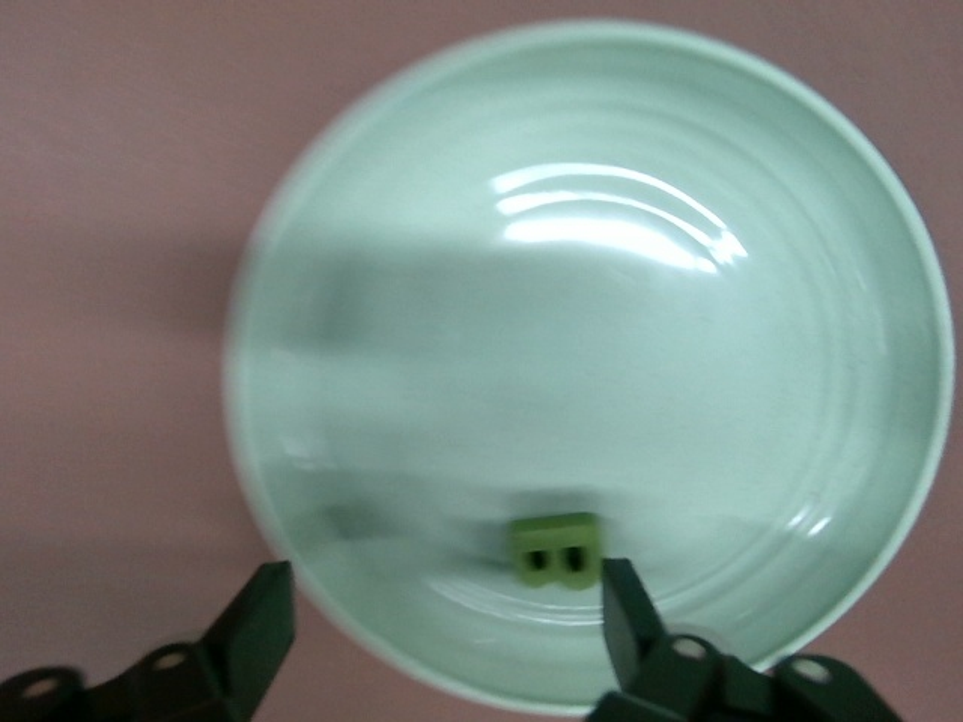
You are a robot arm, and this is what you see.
> is it lined up with the plate at [593, 266] within 4 cm or not
No
